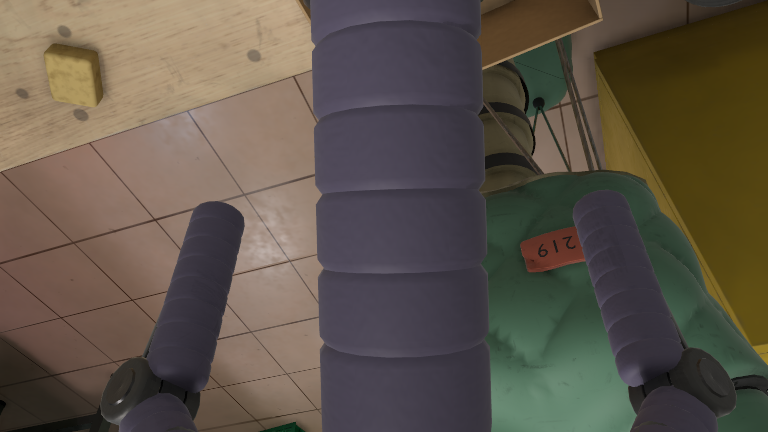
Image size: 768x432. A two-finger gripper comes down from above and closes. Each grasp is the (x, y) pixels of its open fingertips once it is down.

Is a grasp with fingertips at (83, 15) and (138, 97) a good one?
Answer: No

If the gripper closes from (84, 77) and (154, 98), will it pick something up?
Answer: No

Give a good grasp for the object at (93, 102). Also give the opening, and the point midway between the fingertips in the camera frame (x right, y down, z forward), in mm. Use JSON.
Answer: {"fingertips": [[42, 65], [113, 77]], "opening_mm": 62, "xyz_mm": [-279, -132, 525]}

